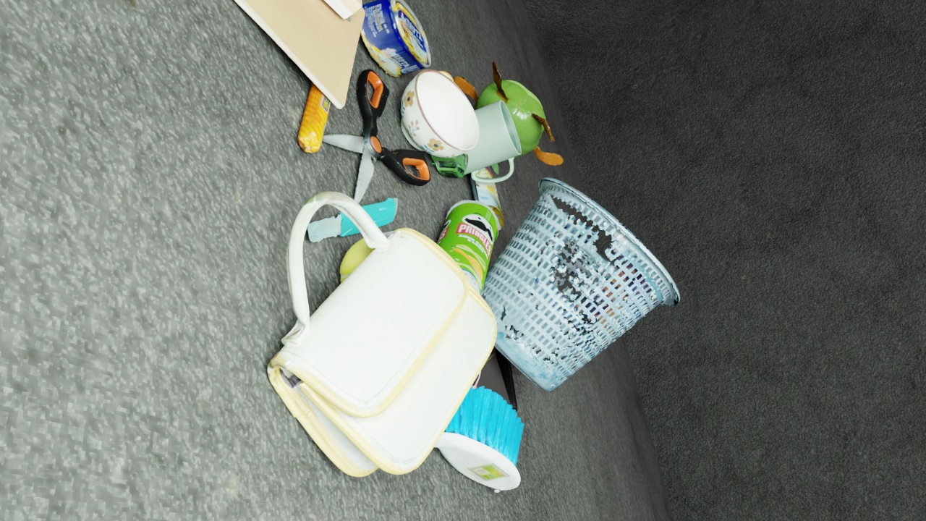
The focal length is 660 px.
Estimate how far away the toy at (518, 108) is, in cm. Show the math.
Opposite edges: (464, 78), (545, 163)
Physical span parallel to the image plane ≈ 19.4 cm
Span in pixels = √((545 - 464)² + (163 - 78)²) = 117 px
Distance = focal length · physical span / span in pixels = 660 · 19.4 / 117 = 109.4 cm
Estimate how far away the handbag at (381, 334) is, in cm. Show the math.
Opposite edges: (435, 242), (315, 444)
Physical span parallel to the image plane ≈ 16.6 cm
Span in pixels = √((435 - 315)² + (444 - 242)²) = 235 px
Distance = focal length · physical span / span in pixels = 660 · 16.6 / 235 = 46.6 cm
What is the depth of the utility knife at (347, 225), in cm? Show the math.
Opposite edges: (307, 235), (397, 207)
Physical span parallel to the image plane ≈ 8.7 cm
Span in pixels = √((397 - 307)² + (235 - 207)²) = 94 px
Distance = focal length · physical span / span in pixels = 660 · 8.7 / 94 = 61.1 cm
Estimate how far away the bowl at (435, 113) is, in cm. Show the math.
Opposite edges: (440, 71), (440, 157)
Physical span parallel to the image plane ≈ 11.0 cm
Span in pixels = 157 - 71 = 86 px
Distance = focal length · physical span / span in pixels = 660 · 11.0 / 86 = 84.4 cm
